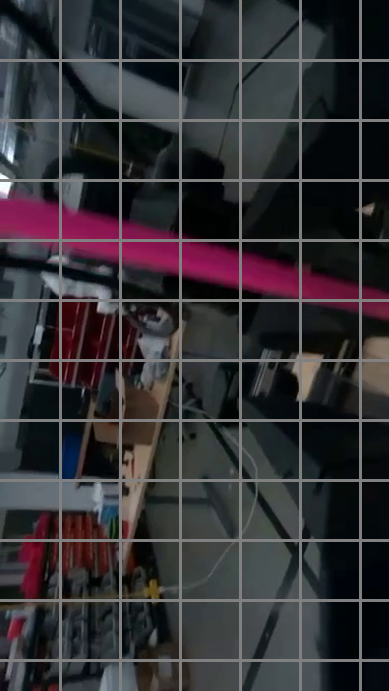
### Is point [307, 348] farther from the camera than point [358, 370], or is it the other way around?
Point [358, 370].

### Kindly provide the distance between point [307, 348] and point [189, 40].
About 6.99m.

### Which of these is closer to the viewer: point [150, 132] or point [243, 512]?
Point [243, 512].

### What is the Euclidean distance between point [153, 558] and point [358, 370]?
About 4.41m.

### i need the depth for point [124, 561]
About 2.38m.

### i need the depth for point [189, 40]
About 5.36m.

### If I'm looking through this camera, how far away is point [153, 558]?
About 4.18m.

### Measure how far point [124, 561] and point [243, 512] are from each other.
About 0.89m.

